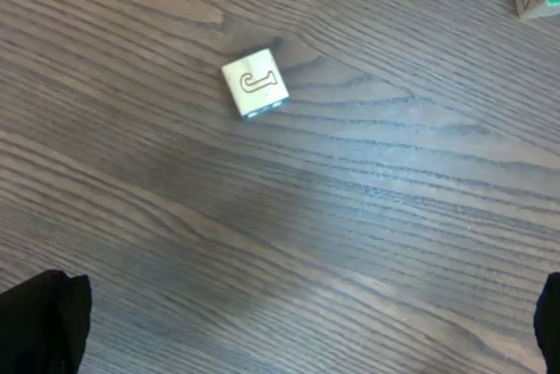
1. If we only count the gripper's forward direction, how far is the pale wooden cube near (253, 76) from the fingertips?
17.4 centimeters.
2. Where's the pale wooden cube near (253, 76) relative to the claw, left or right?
Left.
